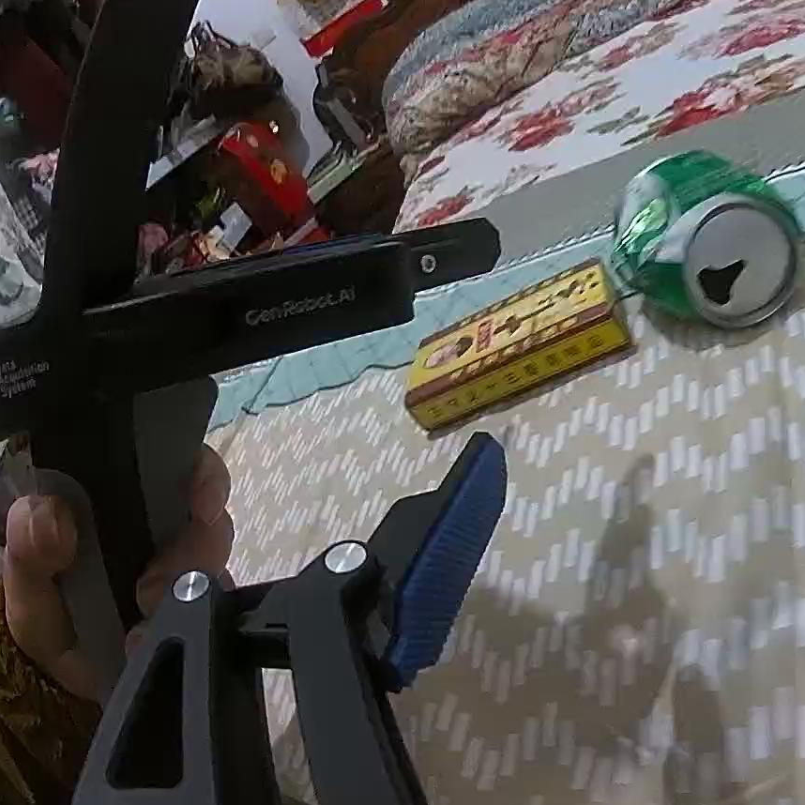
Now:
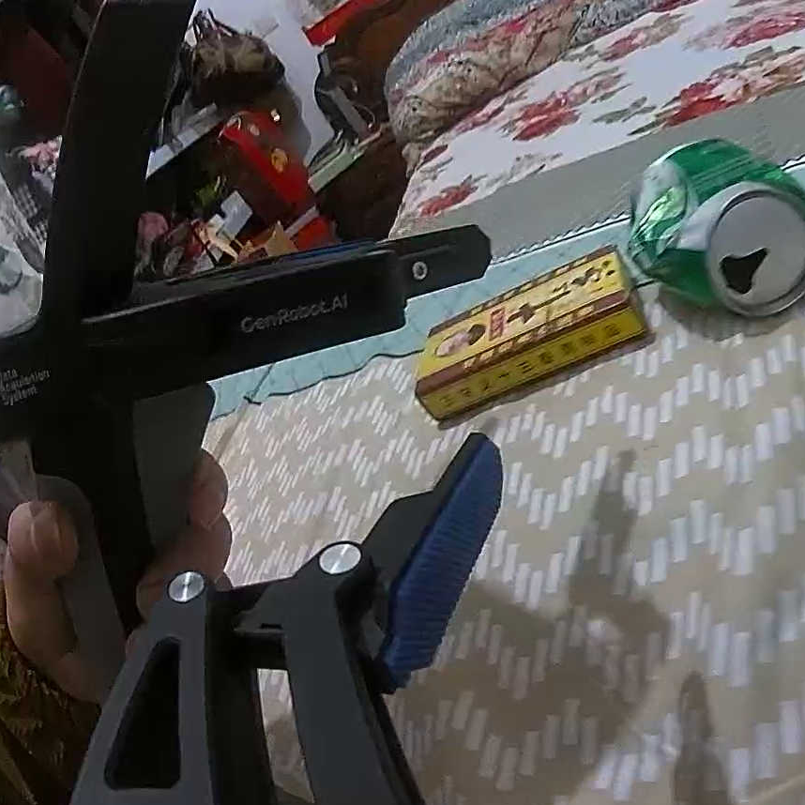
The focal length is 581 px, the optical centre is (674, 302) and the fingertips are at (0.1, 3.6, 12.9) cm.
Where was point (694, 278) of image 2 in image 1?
[672, 290]
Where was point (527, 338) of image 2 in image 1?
[513, 349]
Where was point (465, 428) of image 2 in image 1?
[454, 437]
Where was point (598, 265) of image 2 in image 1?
[582, 278]
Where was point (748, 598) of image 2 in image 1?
[720, 605]
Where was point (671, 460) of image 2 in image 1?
[650, 469]
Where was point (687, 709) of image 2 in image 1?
[660, 713]
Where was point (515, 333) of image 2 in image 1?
[501, 345]
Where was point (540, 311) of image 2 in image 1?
[526, 323]
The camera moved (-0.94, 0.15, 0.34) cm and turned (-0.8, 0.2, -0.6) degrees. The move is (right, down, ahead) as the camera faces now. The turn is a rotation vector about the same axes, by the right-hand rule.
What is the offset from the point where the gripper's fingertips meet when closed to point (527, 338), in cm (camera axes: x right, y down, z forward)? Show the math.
Match in image 1: (513, 349)
Lens distortion: too large to triangulate
Depth by eye ~ 27.1 cm
Right of the camera = (x - centre x) * depth / focal length = (527 - 674) * 27.1 / 581 = -6.9 cm
Down from the camera = (y - centre y) * depth / focal length = (338 - 302) * 27.1 / 581 = 1.7 cm
From the fingertips = (right, down, depth) - fingertips = (-6.9, 1.7, 27.1) - (0.1, 3.6, 12.9) = (-7.0, -1.9, 14.2) cm
Between the fingers? no
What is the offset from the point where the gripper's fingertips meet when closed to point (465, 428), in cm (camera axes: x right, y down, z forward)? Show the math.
Match in image 1: (454, 437)
Lens distortion: too large to triangulate
Depth by eye ~ 27.2 cm
Right of the camera ~ -10.4 cm
Down from the camera ~ 6.3 cm
From the fingertips = (right, down, depth) - fingertips = (-10.4, 6.3, 27.2) - (0.1, 3.6, 12.9) = (-10.5, 2.7, 14.3) cm
Between the fingers? no
